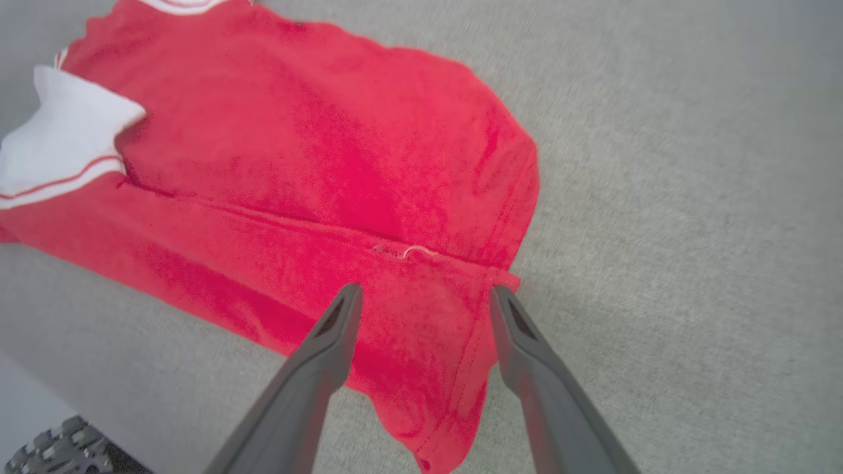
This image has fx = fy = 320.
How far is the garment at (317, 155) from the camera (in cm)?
20.7
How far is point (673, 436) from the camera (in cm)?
15.5
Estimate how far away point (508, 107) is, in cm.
20.5
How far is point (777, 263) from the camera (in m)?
0.165
